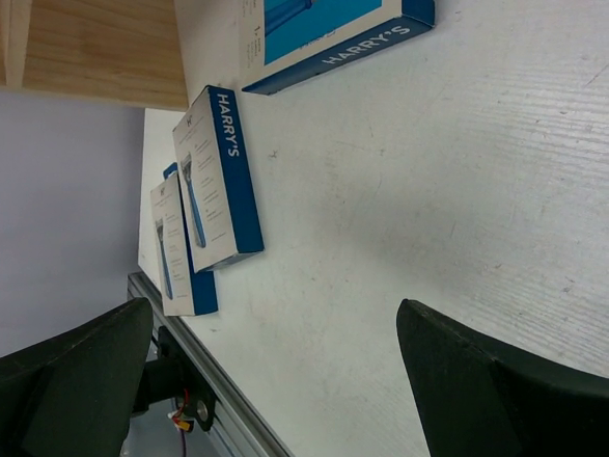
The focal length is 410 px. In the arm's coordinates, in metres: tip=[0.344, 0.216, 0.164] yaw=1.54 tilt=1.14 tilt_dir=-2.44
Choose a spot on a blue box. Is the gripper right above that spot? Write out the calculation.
Blue box: at (329, 31)
Where the gripper would land: (494, 261)
Error right in the picture ≈ -0.111 m
Error up in the picture ≈ 0.156 m
Picture right, in the arm's axes = (cos(yaw), sin(yaw)) = (cos(1.54), sin(1.54)) = (0.031, 1.000)
Picture up, in the arm's axes = (-sin(yaw), cos(yaw)) = (-1.000, 0.031)
Move = error right * picture right + error up * picture up = -0.111 * (0.031, 1.000) + 0.156 * (-1.000, 0.031) = (-0.159, -0.106) m
Goal = tip + move = (0.344, 0.216) + (-0.159, -0.106) = (0.185, 0.110) m
Length of the move = sqrt((-0.159)^2 + (-0.106)^2) = 0.191 m
Lined up (within 0.02 m)? 0.191 >= 0.02, so no
